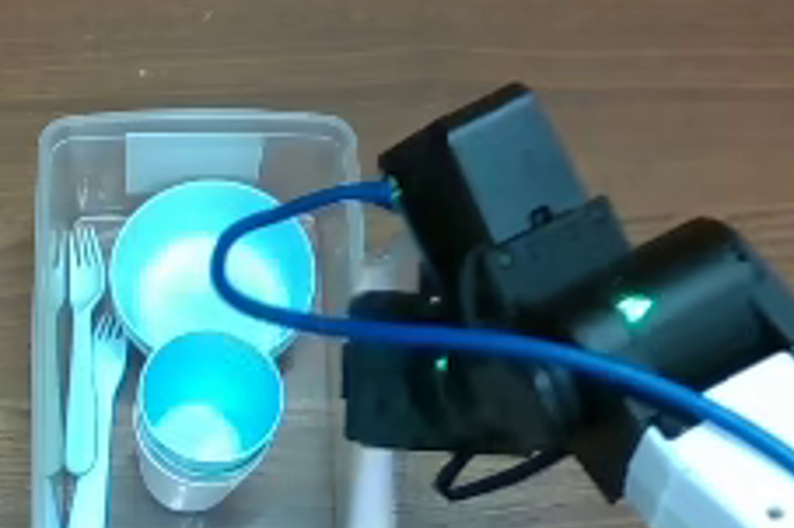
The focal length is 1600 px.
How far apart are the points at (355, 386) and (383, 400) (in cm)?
1.4
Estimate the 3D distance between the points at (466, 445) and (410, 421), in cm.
2.7
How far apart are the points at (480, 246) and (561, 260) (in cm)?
3.0
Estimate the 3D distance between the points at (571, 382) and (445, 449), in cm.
18.0
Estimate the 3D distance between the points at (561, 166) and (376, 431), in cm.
15.5
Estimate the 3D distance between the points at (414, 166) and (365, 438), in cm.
13.5
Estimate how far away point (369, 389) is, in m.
0.67
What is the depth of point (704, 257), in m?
0.51
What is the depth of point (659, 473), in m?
0.49
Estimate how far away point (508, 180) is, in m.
0.56
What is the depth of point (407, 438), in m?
0.68
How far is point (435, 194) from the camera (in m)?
0.58
